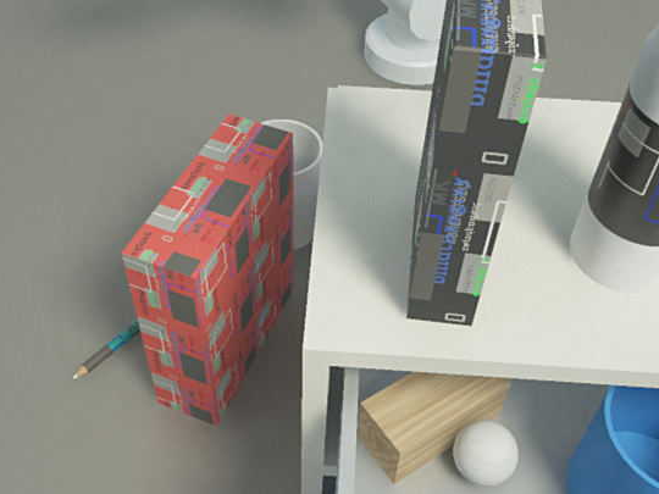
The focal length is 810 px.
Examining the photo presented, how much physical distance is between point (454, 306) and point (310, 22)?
766mm

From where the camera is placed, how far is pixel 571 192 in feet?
1.665

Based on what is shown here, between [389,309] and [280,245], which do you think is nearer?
[389,309]

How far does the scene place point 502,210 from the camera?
368 mm

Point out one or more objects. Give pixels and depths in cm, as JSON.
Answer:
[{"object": "ball", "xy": [486, 453], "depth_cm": 48.9}, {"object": "box", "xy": [215, 266], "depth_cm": 57.5}, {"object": "block", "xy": [425, 417], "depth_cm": 49.7}]

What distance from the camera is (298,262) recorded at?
32.45 inches

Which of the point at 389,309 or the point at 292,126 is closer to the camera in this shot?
the point at 389,309

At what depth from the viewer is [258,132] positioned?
64.5cm

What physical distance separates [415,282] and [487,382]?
13.4cm

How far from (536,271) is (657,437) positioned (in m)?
0.163

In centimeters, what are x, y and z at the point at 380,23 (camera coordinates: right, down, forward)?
(6.6, -29.0, 104.8)

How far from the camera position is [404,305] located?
0.445m

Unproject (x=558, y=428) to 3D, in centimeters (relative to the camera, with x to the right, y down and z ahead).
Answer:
(15.3, 12.1, 54.3)

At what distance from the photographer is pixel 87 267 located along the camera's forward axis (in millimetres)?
811

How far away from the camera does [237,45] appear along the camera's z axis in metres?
1.065

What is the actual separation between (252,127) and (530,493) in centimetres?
34.2

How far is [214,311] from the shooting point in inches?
23.72
